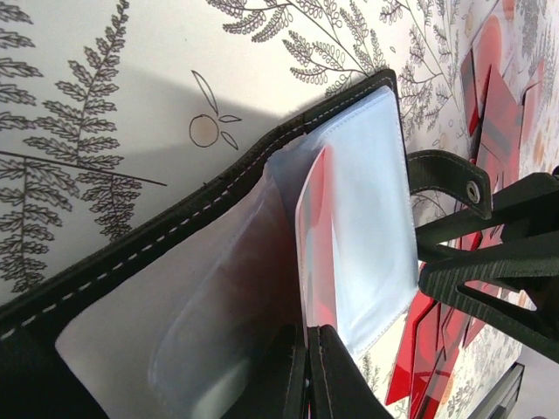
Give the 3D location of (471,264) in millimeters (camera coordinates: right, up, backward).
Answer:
(81, -24, -155)

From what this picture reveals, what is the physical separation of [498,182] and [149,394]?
30.8 centimetres

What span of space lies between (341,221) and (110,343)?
0.255ft

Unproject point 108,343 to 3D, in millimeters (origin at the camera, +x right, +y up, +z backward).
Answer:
(-36, -28, -81)

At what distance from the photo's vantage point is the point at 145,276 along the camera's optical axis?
0.086 meters

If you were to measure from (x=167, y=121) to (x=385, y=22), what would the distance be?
10.2cm

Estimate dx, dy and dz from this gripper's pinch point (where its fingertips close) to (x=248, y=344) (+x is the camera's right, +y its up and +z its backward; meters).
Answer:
(-0.016, -0.002, -0.008)

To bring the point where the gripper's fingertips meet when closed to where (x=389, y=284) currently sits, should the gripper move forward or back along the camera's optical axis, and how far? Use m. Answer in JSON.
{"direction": "forward", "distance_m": 0.060}

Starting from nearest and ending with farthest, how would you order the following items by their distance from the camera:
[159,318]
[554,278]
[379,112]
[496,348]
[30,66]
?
[30,66], [159,318], [379,112], [554,278], [496,348]

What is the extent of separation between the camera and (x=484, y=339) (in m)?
0.389

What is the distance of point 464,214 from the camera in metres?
0.181

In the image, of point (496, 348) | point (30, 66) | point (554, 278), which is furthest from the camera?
point (496, 348)

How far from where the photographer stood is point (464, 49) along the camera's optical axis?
20.6cm

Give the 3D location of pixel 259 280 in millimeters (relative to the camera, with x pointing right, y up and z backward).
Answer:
(-5, -19, -104)

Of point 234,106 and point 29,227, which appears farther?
point 234,106

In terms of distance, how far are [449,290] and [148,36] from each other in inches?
5.96

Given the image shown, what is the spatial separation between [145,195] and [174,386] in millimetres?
46

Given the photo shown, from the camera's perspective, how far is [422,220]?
0.671 ft

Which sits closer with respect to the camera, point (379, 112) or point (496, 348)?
point (379, 112)

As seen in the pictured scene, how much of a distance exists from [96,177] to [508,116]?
1.019 feet

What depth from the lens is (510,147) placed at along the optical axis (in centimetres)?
30.8

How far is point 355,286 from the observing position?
0.141 meters

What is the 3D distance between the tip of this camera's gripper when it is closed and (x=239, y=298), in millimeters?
21

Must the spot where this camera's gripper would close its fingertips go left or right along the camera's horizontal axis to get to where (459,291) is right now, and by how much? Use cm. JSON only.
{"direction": "right", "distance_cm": 7.3}

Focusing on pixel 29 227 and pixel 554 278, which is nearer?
pixel 29 227

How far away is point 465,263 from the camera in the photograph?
0.515 ft

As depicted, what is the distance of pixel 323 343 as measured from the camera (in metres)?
0.079
